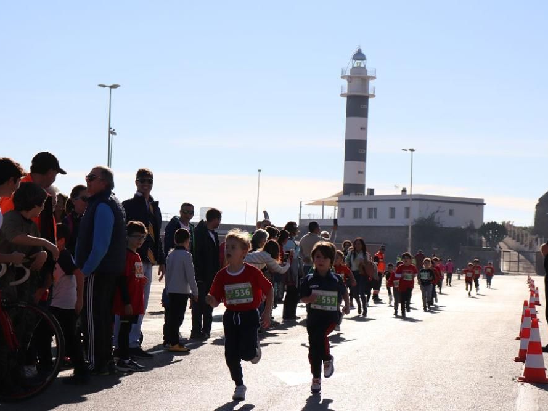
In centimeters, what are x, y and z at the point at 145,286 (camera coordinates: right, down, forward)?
(-161, 102, 1114)

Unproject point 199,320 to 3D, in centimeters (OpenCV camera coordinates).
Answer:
(-110, 169, 1306)

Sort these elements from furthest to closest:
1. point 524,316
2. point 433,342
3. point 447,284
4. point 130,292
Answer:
point 447,284 > point 433,342 > point 524,316 > point 130,292

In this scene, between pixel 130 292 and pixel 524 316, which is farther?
pixel 524 316

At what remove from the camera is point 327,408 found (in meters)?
7.57

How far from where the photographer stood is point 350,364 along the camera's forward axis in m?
10.6

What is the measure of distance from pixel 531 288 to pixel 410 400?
18.8 meters

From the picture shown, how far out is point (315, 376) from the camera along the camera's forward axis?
8.49 meters

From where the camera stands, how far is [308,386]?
882 cm

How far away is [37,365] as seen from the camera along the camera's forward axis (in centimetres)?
863

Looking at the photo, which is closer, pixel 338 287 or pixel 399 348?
pixel 338 287

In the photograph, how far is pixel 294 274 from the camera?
18.0 m

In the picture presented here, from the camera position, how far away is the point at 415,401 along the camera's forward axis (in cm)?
799

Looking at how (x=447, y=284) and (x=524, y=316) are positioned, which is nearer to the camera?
(x=524, y=316)

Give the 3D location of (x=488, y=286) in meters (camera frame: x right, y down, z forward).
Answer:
(12.08, 4.55, 50.15)

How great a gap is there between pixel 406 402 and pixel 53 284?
3605 mm

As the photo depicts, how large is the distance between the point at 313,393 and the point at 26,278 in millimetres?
2846

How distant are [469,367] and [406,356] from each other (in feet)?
3.84

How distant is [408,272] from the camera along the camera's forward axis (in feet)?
67.8

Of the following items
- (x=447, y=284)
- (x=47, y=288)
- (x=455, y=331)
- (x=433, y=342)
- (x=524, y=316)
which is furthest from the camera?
(x=447, y=284)

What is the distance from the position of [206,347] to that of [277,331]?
3308 millimetres

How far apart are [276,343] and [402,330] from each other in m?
3.85

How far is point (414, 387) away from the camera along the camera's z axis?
880 cm
